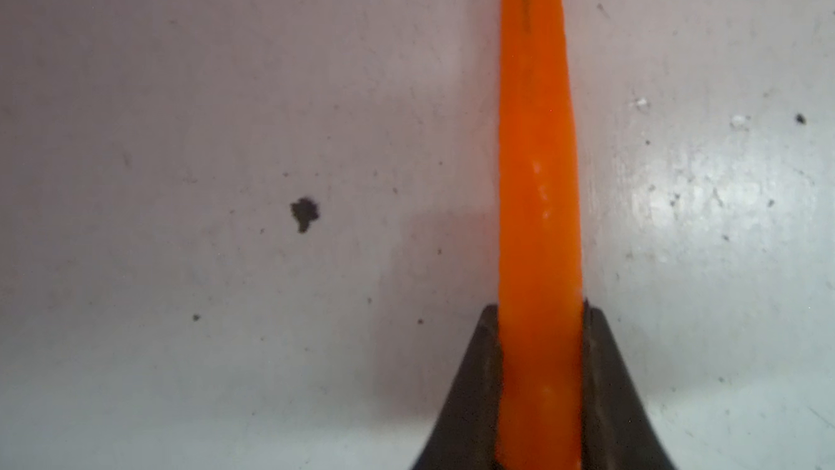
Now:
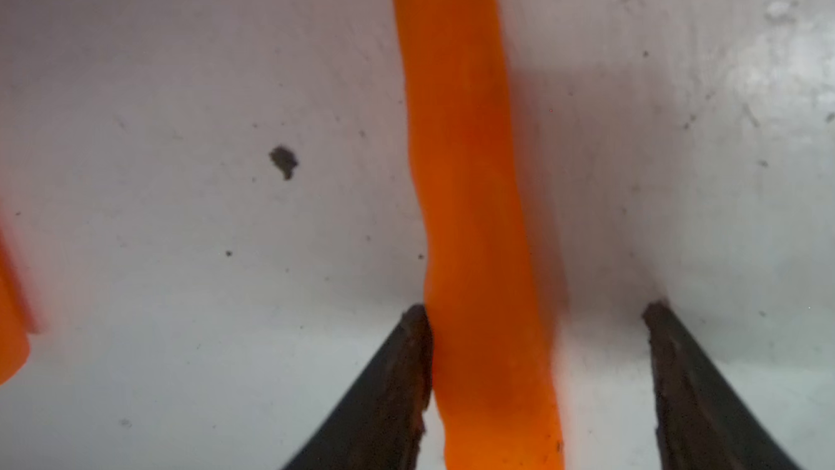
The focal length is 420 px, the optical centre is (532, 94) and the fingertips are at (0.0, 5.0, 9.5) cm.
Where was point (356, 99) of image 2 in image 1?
[399, 157]
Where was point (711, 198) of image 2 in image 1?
[687, 266]
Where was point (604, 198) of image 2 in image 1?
[603, 264]
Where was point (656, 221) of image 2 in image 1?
[643, 286]
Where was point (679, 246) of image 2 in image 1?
[660, 310]
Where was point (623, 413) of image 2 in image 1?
out of view
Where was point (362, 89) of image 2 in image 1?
[407, 149]
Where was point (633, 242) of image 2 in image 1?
[623, 305]
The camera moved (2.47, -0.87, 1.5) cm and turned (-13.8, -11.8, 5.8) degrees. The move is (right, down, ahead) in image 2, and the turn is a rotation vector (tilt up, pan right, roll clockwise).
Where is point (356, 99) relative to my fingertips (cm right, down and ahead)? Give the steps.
Same point in image 1: (399, 157)
Lens distortion: small
Corrected for the turn = (399, 157) rotated by (13.8, 11.8, -5.8) degrees = (492, 63)
Shift in x = 492 - 356 = 136 px
Pixels from centre = 492 - 532 = -40 px
Depth = (focal length * move right - pixels from centre * move ahead) / shift = (420 * 2.47 - (-40) * 1.5) / 136 = (1037.4 - (-60)) / 136 = 1097.4 / 136 = 8.1 cm
Right of the camera = (x - centre x) * depth / focal length = (356 - 532) * 8.1 / 420 = -3.4 cm
Down from the camera = (y - centre y) * depth / focal length = (99 - 94) * 8.1 / 420 = 0.1 cm
Offset = (right, down, depth) - fingertips = (-3.4, 0.1, 8.1) - (0.0, 5.0, 9.5) = (-3.4, -4.9, -1.4) cm
Between the fingers? no
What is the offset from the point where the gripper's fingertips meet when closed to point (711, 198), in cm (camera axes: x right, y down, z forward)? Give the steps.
Same point in image 1: (687, 266)
Lens distortion: small
Corrected for the turn = (687, 266) rotated by (13.8, 11.8, -5.8) degrees = (794, 147)
Shift in x = 794 - 711 = 83 px
Pixels from centre = 794 - 532 = 262 px
Depth = (focal length * move right - pixels from centre * move ahead) / shift = (420 * 2.47 - 262 * 1.5) / 83 = (1037.4 - 393) / 83 = 644.4 / 83 = 7.8 cm
Right of the camera = (x - centre x) * depth / focal length = (711 - 532) * 7.8 / 420 = 3.3 cm
Down from the camera = (y - centre y) * depth / focal length = (198 - 94) * 7.8 / 420 = 1.9 cm
Offset = (right, down, depth) - fingertips = (3.3, 1.9, 7.8) - (0.0, 5.0, 9.5) = (3.3, -3.1, -1.7) cm
Between the fingers? no
